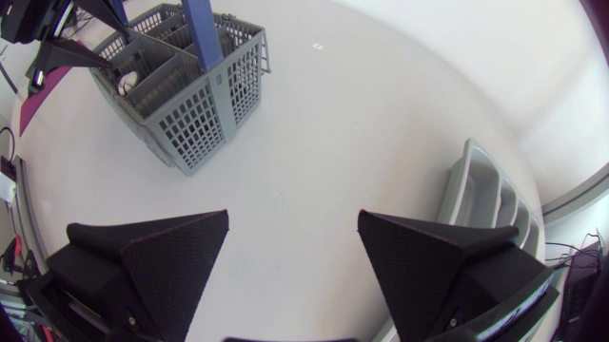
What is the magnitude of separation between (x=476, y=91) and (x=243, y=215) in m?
0.634

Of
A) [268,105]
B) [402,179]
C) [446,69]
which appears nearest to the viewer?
[402,179]

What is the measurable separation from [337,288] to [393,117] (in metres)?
0.259

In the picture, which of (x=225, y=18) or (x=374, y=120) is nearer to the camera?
(x=225, y=18)

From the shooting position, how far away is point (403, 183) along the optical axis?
10.32 inches

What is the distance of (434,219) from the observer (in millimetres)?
242

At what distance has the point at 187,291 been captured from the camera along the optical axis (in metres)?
0.061

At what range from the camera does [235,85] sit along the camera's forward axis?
19.9 centimetres

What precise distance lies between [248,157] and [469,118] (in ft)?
1.494

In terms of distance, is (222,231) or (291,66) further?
(291,66)

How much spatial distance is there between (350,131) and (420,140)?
4.79 inches

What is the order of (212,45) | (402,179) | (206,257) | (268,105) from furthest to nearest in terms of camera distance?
(268,105) → (402,179) → (212,45) → (206,257)

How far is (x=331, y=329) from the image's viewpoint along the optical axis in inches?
6.91

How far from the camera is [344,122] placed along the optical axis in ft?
0.968

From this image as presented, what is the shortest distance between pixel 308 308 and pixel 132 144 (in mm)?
304

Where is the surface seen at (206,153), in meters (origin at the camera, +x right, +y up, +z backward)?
(-0.101, 0.007, -0.232)

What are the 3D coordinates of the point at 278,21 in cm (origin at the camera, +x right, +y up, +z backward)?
(-3.9, 30.7, -40.8)

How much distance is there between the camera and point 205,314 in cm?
16.8

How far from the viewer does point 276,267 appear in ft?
0.663

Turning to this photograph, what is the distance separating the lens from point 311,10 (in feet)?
1.484

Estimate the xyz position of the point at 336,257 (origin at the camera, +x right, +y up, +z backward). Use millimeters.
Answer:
(43, -105, -213)

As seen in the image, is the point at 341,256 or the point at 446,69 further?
the point at 446,69

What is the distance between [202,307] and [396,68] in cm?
49.9
